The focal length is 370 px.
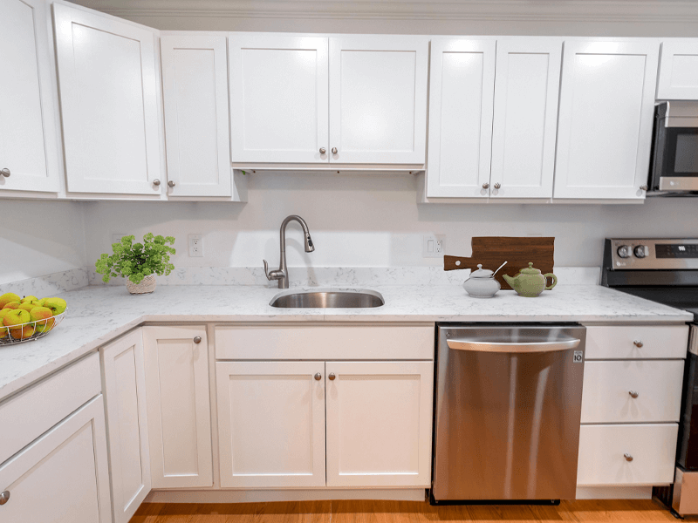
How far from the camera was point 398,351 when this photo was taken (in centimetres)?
155

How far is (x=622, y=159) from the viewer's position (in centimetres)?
177

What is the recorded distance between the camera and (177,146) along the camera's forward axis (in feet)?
5.77

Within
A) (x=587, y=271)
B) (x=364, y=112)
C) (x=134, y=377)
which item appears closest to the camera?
(x=134, y=377)

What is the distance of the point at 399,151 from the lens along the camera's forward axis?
5.77ft

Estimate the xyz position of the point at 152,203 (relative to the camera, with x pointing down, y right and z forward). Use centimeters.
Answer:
(-32, -110, 210)

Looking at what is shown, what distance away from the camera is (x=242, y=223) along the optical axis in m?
2.12

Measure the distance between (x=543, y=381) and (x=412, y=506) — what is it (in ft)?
2.72

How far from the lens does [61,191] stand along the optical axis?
5.06 ft

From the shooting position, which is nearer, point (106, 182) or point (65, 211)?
point (106, 182)

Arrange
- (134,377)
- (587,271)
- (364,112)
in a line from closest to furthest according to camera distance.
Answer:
(134,377), (364,112), (587,271)

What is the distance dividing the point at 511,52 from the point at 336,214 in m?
1.14

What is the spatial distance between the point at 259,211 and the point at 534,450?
1760mm

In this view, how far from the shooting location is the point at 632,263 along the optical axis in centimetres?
203

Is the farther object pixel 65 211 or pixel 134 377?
pixel 65 211

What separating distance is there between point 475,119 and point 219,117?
1192mm

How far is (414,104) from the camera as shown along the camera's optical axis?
1732 mm

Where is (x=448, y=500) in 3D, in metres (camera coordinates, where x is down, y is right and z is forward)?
(1.12, 0.47, 1.75)

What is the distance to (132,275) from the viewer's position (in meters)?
1.76

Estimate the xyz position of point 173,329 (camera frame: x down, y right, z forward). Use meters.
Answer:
(0.28, -0.72, 1.53)

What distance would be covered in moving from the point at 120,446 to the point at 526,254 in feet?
6.94

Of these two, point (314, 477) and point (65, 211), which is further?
point (65, 211)

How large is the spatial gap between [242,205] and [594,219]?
199 cm
